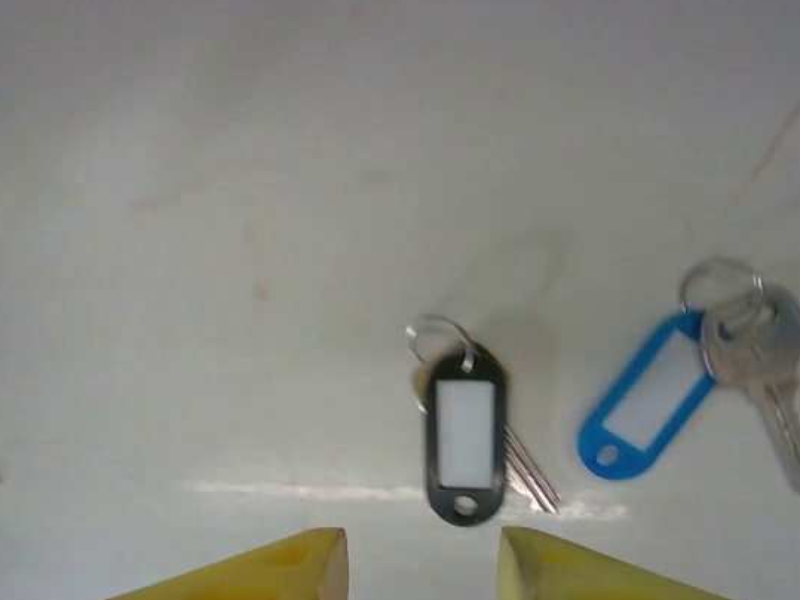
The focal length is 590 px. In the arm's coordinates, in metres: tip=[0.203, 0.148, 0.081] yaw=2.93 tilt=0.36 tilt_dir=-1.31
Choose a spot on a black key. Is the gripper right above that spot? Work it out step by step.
Black key: at (465, 426)
Spot straight below the gripper: (463, 437)
Gap right in the image ≈ 0.000 m
Gap up in the image ≈ 0.003 m
Image right, in the arm's axes = (cos(yaw), sin(yaw)) = (cos(2.93), sin(2.93)) = (-0.978, 0.210)
Image up, in the arm's axes = (-sin(yaw), cos(yaw)) = (-0.210, -0.978)
Move = gap right × image right + gap up × image up = 0.000 × (-0.978, 0.210) + 0.003 × (-0.210, -0.978) = (-0.001, -0.003) m
Goal = tip + move = (0.203, 0.148) + (-0.001, -0.003) = (0.202, 0.145) m
Distance to move = √((-0.001)² + (-0.003)²) = 0.003 m
Lined up (within 0.02 m)? 0.003 < 0.02, so yes
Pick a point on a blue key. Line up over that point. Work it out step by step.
Blue key: at (652, 397)
Spot straight below the gripper: (463, 437)
Gap right in the image ≈ 0.047 m
Gap up in the image ≈ 0.013 m
Image right, in the arm's axes = (cos(yaw), sin(yaw)) = (cos(2.93), sin(2.93)) = (-0.978, 0.210)
Image up, in the arm's axes = (-sin(yaw), cos(yaw)) = (-0.210, -0.978)
Move = gap right × image right + gap up × image up = 0.047 × (-0.978, 0.210) + 0.013 × (-0.210, -0.978) = (-0.049, -0.003) m
Goal = tip + move = (0.203, 0.148) + (-0.049, -0.003) = (0.154, 0.145) m
Distance to move = √((-0.049)² + (-0.003)²) = 0.049 m
Already lined up (within 0.02 m)? 0.049 ≥ 0.02, so no
